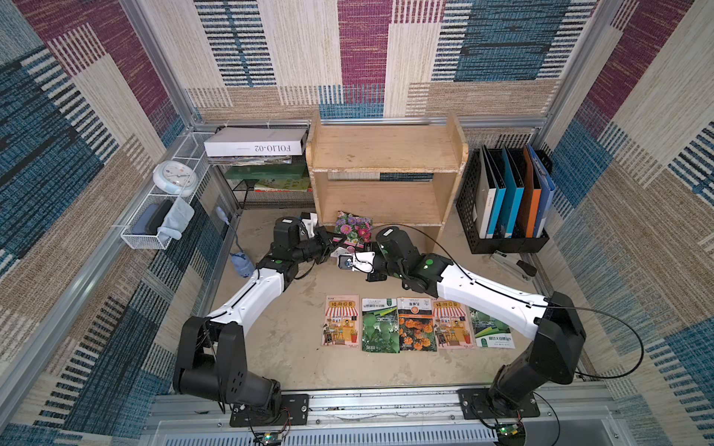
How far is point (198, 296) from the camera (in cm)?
97.7
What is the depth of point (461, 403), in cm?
75.2
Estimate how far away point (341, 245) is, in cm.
81.1
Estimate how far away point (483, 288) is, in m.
0.514
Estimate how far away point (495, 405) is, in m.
0.672
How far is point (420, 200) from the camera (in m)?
0.942
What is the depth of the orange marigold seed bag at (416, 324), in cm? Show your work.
Opposite edges: (397, 325), (434, 323)
True span ≈ 11.8 cm
Span in the image = √((434 − 397)² + (325 − 323)²) = 37 px
Focal length ≈ 280 px
Distance from the camera = focal length × true span ÷ span in the image = 280 × 11.8 ÷ 37 = 89.3 cm
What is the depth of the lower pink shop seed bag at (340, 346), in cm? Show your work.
Opposite edges: (321, 345), (359, 346)
True span ≈ 11.6 cm
Span in the image = √((359 − 321)² + (346 − 345)²) = 38 px
Distance from the camera = focal length × true span ÷ span in the image = 280 × 11.6 ÷ 38 = 85.5 cm
